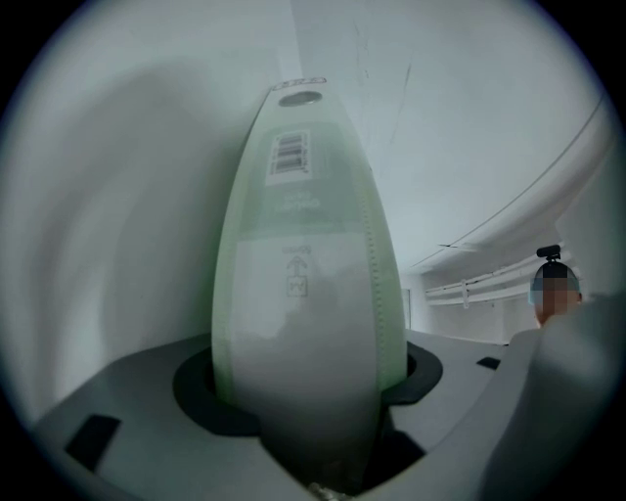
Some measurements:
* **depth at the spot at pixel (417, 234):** 112.8 centimetres
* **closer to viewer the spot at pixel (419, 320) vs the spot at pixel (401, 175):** the spot at pixel (401, 175)
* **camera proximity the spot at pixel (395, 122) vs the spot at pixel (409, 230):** the spot at pixel (395, 122)
